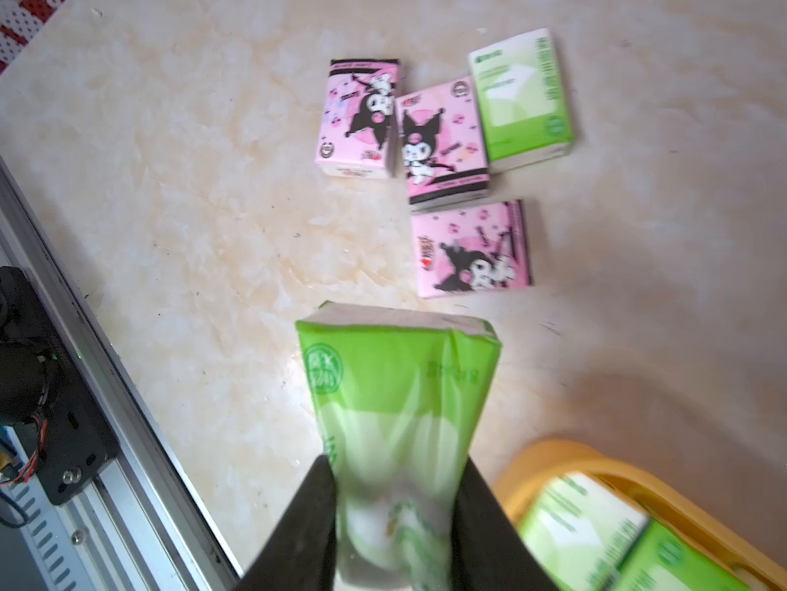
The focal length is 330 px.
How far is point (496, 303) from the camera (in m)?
0.231
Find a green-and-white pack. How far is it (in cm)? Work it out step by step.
Location: (518, 81)
Opposite edges: (506, 39), (533, 161)
Size in pixels = sqrt((533 - 506)**2 + (161 - 39)**2) = 125 px
Real size ~ 7.8 cm
Depth = focal length * real size / size in pixels = 330 * 7.8 / 125 = 20.6 cm
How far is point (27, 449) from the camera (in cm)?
27.4
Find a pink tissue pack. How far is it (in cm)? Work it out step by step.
Location: (439, 119)
Opposite edges: (431, 87), (452, 203)
Size in pixels = sqrt((452 - 431)**2 + (203 - 87)**2) = 118 px
Real size ~ 7.7 cm
Depth = focal length * real size / size in pixels = 330 * 7.7 / 118 = 21.5 cm
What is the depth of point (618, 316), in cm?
21.7
